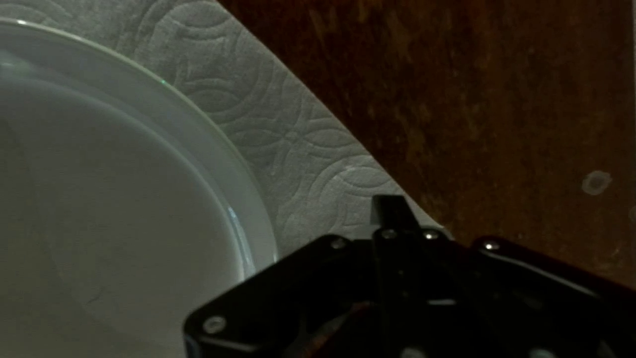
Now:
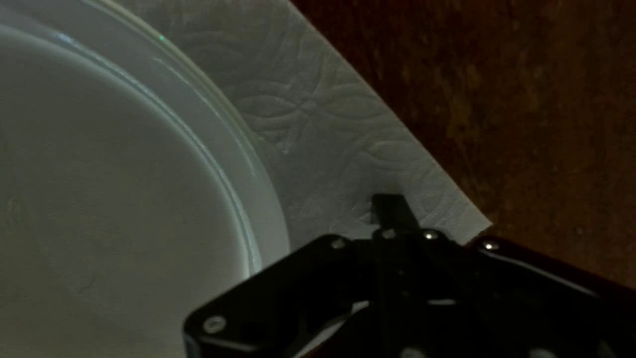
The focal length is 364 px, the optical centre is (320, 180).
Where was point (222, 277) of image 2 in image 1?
[217, 285]
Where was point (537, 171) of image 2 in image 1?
[481, 188]
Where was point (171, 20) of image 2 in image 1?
[177, 70]
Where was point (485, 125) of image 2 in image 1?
[437, 151]
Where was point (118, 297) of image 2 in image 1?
[122, 307]
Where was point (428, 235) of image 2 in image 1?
on the gripper
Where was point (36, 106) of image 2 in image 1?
[58, 140]
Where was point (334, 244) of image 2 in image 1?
on the gripper
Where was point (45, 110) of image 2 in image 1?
[66, 144]
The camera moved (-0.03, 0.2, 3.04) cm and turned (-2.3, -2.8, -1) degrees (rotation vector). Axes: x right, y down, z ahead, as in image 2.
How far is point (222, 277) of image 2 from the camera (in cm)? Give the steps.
Match in image 1: (217, 285)
Lens distortion: small
Without the rotation = (217, 285) rotated by (2.3, 2.8, 1) degrees = (235, 267)
Parallax in x = 235 - 222 = 13 px
Pixels from centre = 235 - 320 = -85 px
Depth = (focal length * move right - pixels from centre * move ahead) / parallax = (364 * (-0.03) - (-85) * 3.04) / 13 = (-10.92 - (-258.4)) / 13 = 247.48 / 13 = 19.0 cm
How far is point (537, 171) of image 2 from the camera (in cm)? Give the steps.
Match in image 1: (481, 188)
Lens distortion: small
Without the rotation = (481, 188) rotated by (2.3, 2.8, 1) degrees = (503, 176)
Parallax in x = 503 - 537 = -34 px
Pixels from centre = 503 - 320 = 183 px
Depth = (focal length * move right - pixels from centre * move ahead) / parallax = (364 * (-0.03) - 183 * 3.04) / (-34) = (-10.92 - 556.32) / (-34) = -567.24 / (-34) = 16.7 cm
